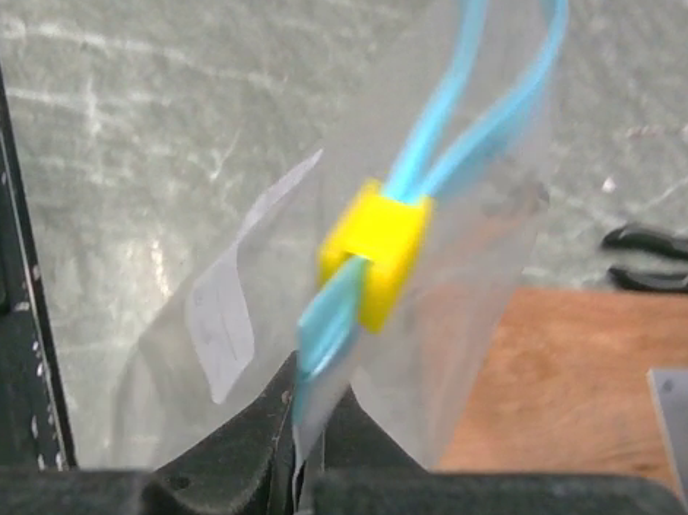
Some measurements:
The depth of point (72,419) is 341 millimetres.
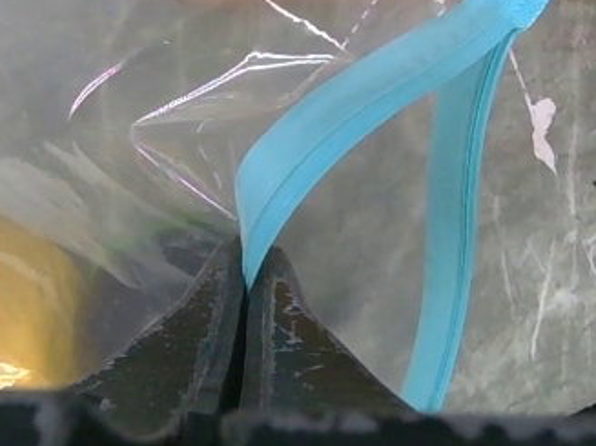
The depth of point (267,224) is 129 millimetres.
